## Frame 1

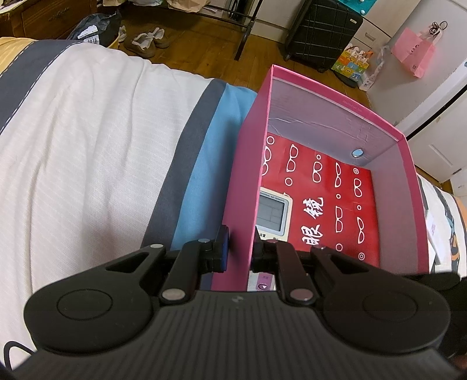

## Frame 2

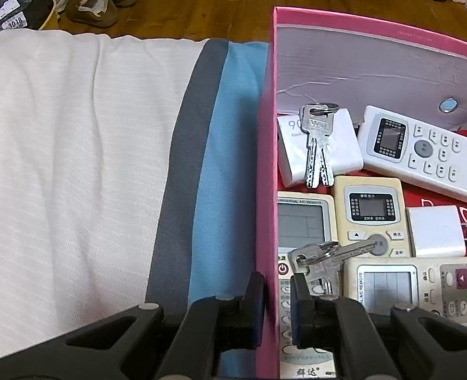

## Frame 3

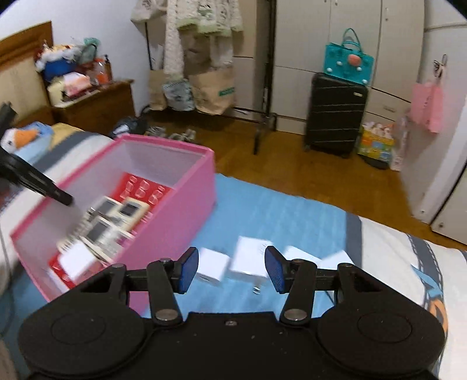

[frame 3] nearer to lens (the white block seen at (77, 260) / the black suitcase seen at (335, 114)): white block
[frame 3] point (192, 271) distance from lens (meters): 0.116
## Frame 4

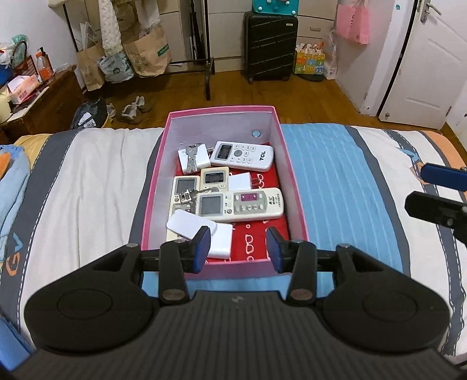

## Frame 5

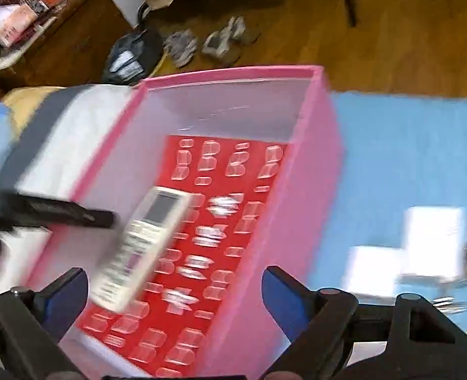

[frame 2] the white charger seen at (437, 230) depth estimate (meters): 0.223
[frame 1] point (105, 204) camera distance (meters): 0.196
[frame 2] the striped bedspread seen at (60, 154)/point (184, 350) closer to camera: point (184, 350)
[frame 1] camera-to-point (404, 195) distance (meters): 0.215
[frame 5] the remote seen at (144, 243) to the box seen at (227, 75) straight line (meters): 0.184
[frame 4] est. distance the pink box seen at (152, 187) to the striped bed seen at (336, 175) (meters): 0.362
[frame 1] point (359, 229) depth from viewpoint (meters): 0.245
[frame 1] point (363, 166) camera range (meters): 0.295
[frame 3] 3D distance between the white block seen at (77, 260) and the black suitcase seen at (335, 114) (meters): 1.425
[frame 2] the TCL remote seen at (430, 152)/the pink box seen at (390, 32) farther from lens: TCL remote
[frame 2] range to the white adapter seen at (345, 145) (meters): 0.248
